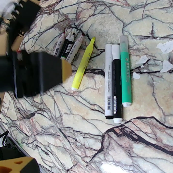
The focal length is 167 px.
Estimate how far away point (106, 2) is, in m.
0.385
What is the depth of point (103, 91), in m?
0.310
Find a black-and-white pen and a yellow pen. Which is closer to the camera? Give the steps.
Black-and-white pen: at (116, 81), depth ~ 28.4 cm
Yellow pen: at (82, 64), depth ~ 34.8 cm
Depths: 28.4 < 34.8
Closer to the camera: black-and-white pen
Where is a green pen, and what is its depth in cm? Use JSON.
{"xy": [125, 74], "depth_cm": 28.0}
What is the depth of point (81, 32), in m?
0.398
